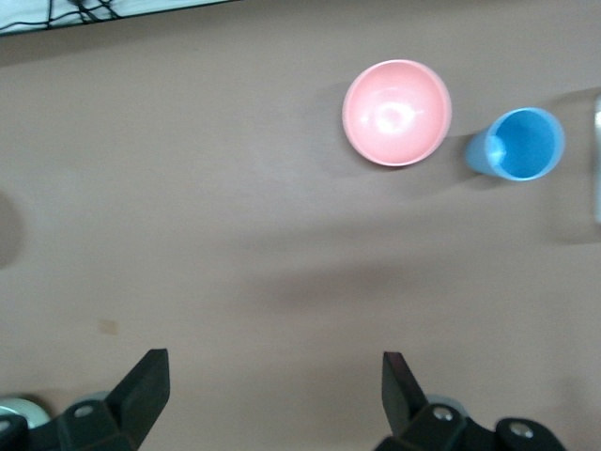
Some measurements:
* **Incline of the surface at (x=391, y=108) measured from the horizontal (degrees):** 10 degrees
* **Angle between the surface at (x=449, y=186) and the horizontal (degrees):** 0 degrees
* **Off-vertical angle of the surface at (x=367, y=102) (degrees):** 60 degrees
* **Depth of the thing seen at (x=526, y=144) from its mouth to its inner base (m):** 0.104 m
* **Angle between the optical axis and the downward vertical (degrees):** 7 degrees
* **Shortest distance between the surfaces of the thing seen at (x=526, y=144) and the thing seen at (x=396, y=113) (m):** 0.031 m
